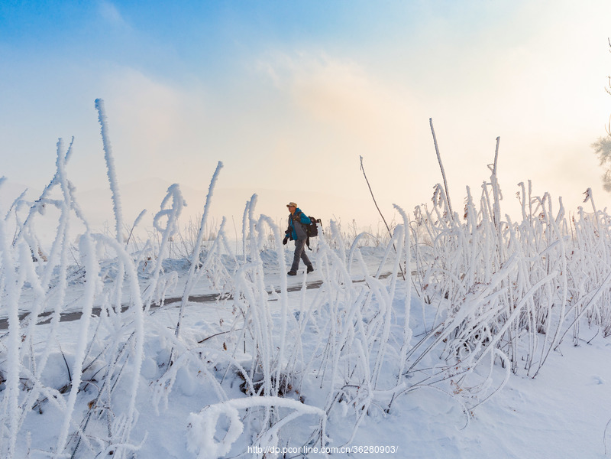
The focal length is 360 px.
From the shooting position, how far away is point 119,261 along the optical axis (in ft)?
3.56

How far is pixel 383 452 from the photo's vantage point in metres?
1.37

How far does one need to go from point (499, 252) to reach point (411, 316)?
2.77 feet

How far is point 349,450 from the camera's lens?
1.36m

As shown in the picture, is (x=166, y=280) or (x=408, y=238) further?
(x=166, y=280)

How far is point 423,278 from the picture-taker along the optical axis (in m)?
2.98

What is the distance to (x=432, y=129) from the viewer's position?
7.14 ft

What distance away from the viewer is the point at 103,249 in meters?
0.97

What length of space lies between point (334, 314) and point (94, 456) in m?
0.96

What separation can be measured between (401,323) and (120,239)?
81.2 inches

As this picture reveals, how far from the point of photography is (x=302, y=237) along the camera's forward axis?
7754mm

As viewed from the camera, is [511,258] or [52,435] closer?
[52,435]

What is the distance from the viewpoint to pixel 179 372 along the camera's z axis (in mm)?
1629

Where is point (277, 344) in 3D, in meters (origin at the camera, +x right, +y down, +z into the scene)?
(-0.16, 0.69, 2.16)

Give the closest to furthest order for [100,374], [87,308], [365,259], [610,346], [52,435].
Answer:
[87,308] → [52,435] → [100,374] → [610,346] → [365,259]

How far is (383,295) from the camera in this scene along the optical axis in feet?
4.45

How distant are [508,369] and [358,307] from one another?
0.76m

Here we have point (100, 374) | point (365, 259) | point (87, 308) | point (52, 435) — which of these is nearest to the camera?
point (87, 308)

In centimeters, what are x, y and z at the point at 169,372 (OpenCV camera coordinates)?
(-45, 47, 122)

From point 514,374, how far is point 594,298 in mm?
595

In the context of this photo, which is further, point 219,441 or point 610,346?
point 610,346

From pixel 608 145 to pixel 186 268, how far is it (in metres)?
32.6

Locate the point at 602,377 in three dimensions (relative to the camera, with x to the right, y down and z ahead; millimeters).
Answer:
(1636, 813, 1927)
